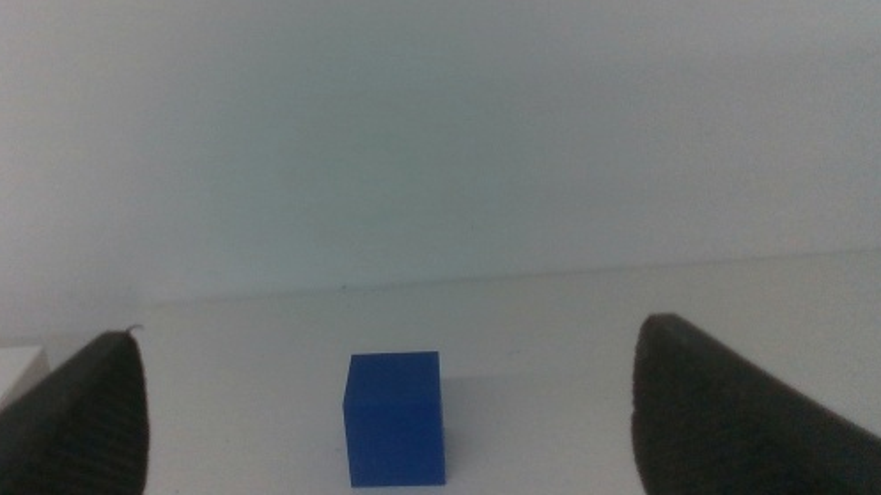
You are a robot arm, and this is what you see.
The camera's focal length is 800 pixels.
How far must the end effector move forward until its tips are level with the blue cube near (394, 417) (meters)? The blue cube near (394, 417) is 0.241 meters ahead.
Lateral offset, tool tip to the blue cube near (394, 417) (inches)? 0.5 inches to the right, approximately.
